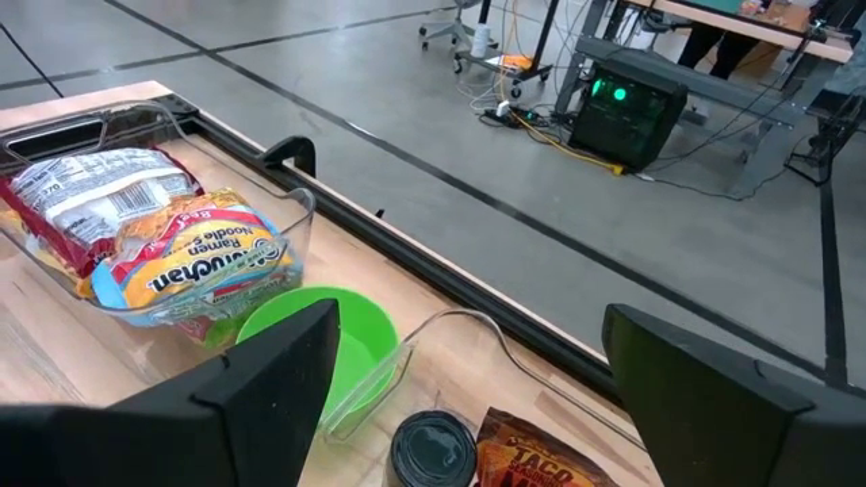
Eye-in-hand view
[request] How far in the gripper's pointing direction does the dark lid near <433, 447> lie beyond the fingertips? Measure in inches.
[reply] 3.0in.
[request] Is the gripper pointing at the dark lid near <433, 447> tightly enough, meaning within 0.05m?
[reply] No.
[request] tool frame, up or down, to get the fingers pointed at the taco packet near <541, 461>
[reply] Down.
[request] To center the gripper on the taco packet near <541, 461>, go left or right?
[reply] Right.
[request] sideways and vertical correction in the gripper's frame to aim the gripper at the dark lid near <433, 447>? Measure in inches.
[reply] 0.4in to the left, 4.7in down.
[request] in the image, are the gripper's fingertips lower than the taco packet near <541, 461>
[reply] No.
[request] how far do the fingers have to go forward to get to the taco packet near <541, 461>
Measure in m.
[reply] 0.092m.
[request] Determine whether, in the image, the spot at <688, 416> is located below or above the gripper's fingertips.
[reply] Below.
